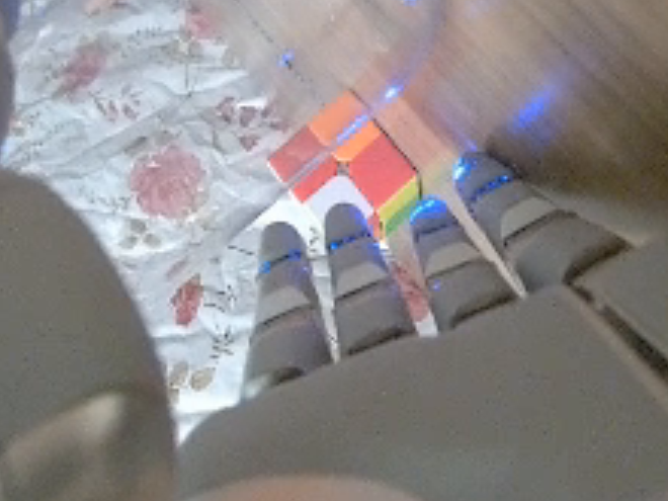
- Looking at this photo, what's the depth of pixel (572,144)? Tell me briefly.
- Around 14.5 cm.
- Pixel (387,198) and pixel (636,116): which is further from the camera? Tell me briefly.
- Pixel (387,198) is farther.
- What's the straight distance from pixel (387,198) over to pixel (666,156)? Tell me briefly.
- My estimate is 19.0 cm.
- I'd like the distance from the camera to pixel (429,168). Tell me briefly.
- It's roughly 27.8 cm from the lens.
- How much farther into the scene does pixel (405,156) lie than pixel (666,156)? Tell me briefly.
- Around 18.7 cm deeper.
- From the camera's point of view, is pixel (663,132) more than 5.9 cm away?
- Yes.
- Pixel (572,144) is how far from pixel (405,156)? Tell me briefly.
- Looks like 15.9 cm.
